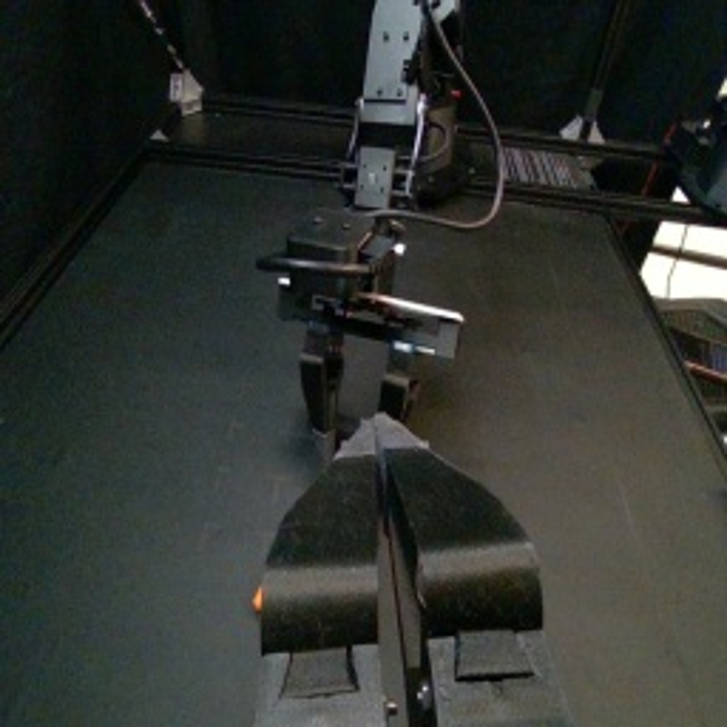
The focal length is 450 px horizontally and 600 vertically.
the point at [80, 97] camera distance - 0.623 m
spatial distance the point at [259, 421] to the point at [611, 359] - 0.403 m
the point at [688, 444] / the point at [80, 97] distance - 0.829 m
sensor-to-point at [543, 447] distance - 0.436 m
depth at the point at [674, 592] - 0.358 m
point-to-point distance the point at [674, 592]–the point at [543, 447] - 0.134 m
